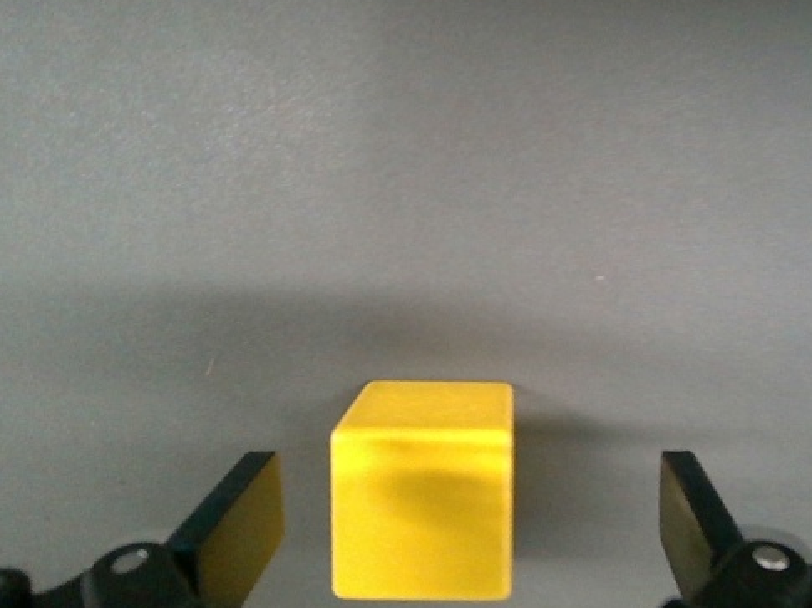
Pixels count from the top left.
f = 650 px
Across, is the block bigger than 120 millimeters? No.
How far does the block lie from the point of view of this shot? Approximately 175 millimeters.
